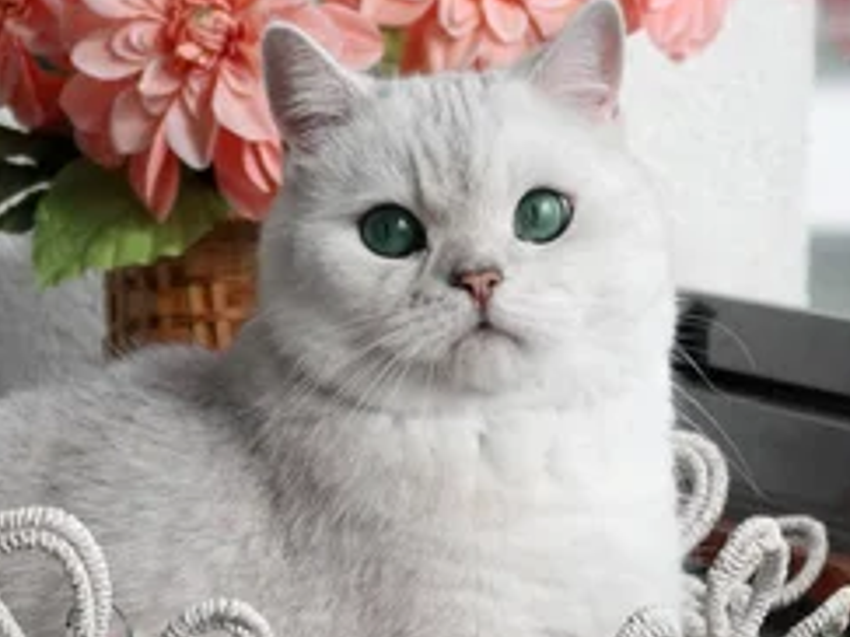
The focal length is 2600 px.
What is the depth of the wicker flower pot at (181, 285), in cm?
129.7
